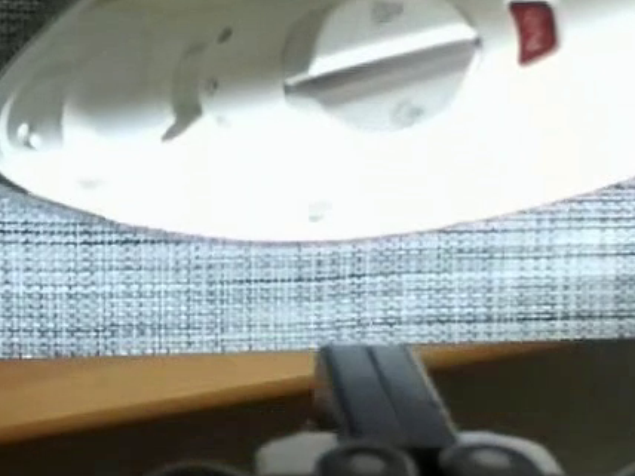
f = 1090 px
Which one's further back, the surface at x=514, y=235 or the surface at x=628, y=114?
surface at x=514, y=235
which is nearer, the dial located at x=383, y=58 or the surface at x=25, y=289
dial located at x=383, y=58
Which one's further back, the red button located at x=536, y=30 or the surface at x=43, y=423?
surface at x=43, y=423
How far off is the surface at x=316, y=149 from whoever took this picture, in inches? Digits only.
8.0
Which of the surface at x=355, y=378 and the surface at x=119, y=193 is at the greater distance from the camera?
surface at x=119, y=193
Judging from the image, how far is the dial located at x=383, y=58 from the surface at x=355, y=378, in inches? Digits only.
2.6
